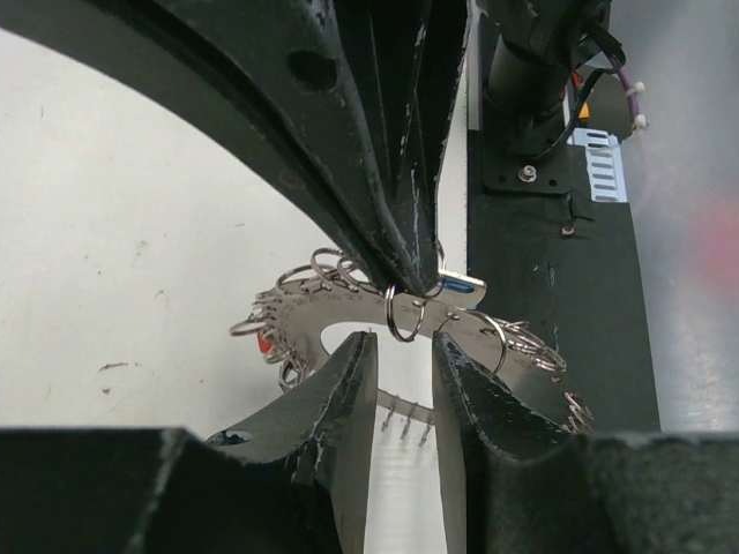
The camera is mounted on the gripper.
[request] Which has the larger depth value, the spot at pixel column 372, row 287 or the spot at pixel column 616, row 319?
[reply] the spot at pixel column 616, row 319
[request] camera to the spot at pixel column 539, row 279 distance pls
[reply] about 357 mm
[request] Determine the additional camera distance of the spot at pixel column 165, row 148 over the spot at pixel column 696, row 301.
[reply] about 53 mm
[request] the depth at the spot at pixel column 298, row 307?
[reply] about 196 mm
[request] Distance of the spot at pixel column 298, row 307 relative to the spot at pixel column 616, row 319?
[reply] about 252 mm
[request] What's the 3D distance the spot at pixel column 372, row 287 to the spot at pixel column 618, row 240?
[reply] about 273 mm
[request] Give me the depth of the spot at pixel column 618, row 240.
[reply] about 368 mm
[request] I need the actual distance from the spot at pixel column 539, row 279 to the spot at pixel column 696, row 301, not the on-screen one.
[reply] about 119 mm
